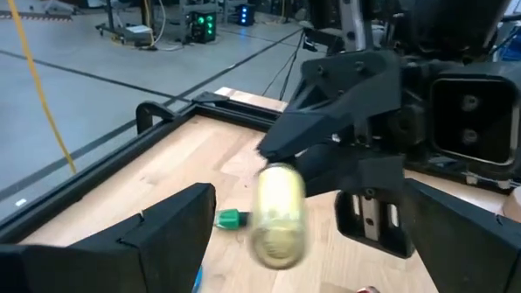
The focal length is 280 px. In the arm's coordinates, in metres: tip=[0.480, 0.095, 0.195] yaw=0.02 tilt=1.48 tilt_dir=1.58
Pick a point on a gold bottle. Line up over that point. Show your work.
Gold bottle: pixel (277, 223)
Spot straight below the gripper: (307, 187)
Error right in the picture ≈ -0.011 m
Error up in the picture ≈ -0.022 m
Picture right, in the arm's axes = (cos(yaw), sin(yaw)) = (cos(0.02), sin(0.02)) = (1.000, 0.020)
Picture up, in the arm's axes = (-sin(yaw), cos(yaw)) = (-0.020, 1.000)
Move = error right · picture right + error up · picture up = -0.011 · (1.000, 0.020) + (-0.022) · (-0.020, 1.000) = (-0.011, -0.022) m
Target = tip + move = (0.480, 0.095) + (-0.011, -0.022) = (0.469, 0.073) m
Length of the move = √((-0.011)² + (-0.022)²) = 0.025 m
Already lined up (within 0.02 m)? 0.025 ≥ 0.02, so no
